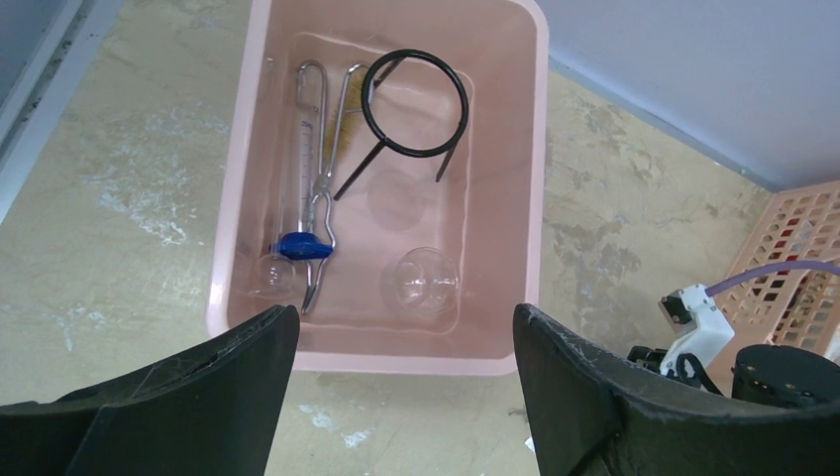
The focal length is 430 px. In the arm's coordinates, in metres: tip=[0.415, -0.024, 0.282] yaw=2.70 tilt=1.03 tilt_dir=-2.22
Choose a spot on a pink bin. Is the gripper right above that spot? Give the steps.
Pink bin: at (471, 215)
Spot straight below the gripper: (325, 312)
Offset right in the image: about 0.130 m
Offset up in the image: about 0.092 m
Image right, in the arm's axes = (cos(yaw), sin(yaw)) = (cos(2.70), sin(2.70)) = (-0.904, 0.427)
Image up, in the arm's axes = (-sin(yaw), cos(yaw)) = (-0.427, -0.904)
Move = offset right * image right + offset up * image up = 0.130 * (-0.904, 0.427) + 0.092 * (-0.427, -0.904) = (-0.157, -0.028) m
Goal = tip + move = (0.415, -0.024) + (-0.157, -0.028) = (0.258, -0.052) m
Distance to move = sqrt((-0.157)^2 + (-0.028)^2) = 0.159 m
Lined up (within 0.02 m)? 0.159 >= 0.02, so no
